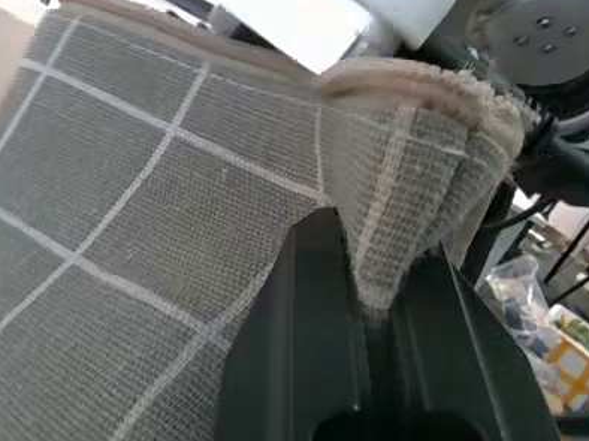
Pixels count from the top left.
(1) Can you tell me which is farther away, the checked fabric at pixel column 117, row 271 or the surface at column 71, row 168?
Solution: The surface at column 71, row 168
